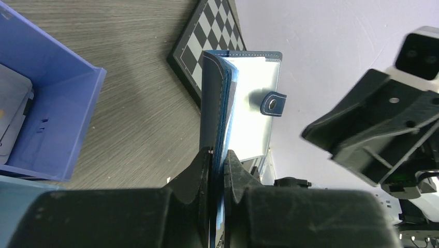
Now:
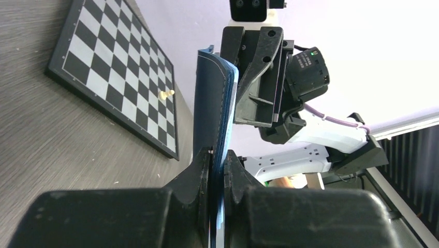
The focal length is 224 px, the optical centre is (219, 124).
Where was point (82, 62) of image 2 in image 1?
[193, 56]
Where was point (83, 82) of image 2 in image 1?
[190, 72]
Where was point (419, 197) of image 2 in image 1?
out of view
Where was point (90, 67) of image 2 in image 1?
[197, 62]
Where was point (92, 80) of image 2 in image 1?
[196, 72]
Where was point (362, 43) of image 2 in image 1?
out of view
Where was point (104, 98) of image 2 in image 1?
[201, 90]
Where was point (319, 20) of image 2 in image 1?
hidden
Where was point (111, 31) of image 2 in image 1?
[217, 35]
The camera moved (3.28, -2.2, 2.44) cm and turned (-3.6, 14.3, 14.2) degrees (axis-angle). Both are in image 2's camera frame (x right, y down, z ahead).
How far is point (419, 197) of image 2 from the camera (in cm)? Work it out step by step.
Match in image 1: out of view, so can't triangulate
Depth ≈ 296.3 cm
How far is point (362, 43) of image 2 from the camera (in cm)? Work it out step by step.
Match in image 1: out of view, so can't triangulate
Depth ≈ 68.9 cm
